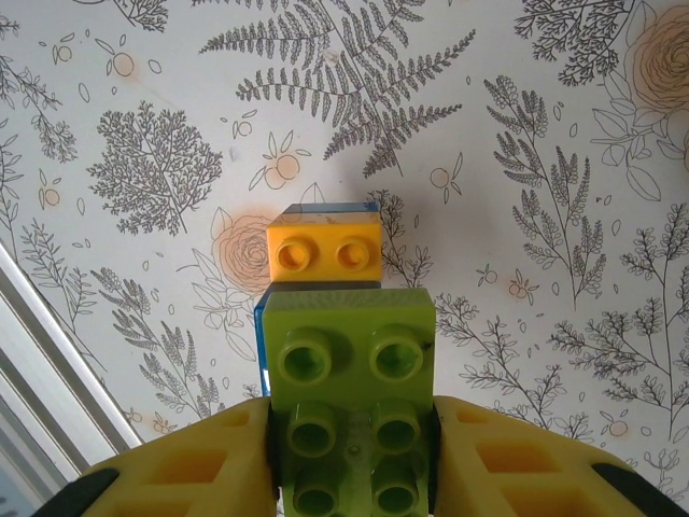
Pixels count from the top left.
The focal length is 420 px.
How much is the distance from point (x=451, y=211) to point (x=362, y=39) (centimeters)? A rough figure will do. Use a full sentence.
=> The segment joining point (x=451, y=211) and point (x=362, y=39) has a length of 8 cm.
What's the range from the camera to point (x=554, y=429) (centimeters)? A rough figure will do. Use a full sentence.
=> The range from the camera to point (x=554, y=429) is 22 cm.
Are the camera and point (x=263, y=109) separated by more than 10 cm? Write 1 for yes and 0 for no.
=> 1
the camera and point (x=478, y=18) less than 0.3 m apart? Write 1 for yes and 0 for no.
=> 1
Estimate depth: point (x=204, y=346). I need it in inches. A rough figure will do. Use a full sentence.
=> Along the camera's viewing axis, point (x=204, y=346) is 8 in out.
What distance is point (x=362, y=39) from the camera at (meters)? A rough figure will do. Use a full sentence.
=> Point (x=362, y=39) is at a depth of 0.17 m.
